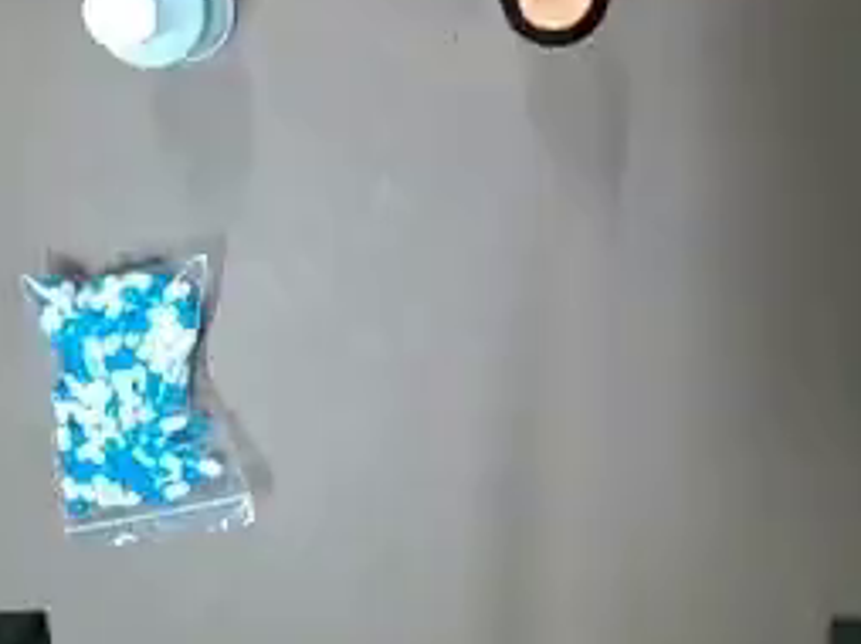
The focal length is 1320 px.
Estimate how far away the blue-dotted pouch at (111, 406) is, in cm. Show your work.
Actual size ≈ 7.4 cm
Endpoints: (55, 415), (209, 391)
Size in the image = √((209 - 55)² + (415 - 391)²) = 156 px
Distance = focal length · actual size / size in the image = 1320 · 7.4 / 156 = 62.6 cm
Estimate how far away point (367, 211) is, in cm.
61.9
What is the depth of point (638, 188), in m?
0.615
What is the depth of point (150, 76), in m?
0.611
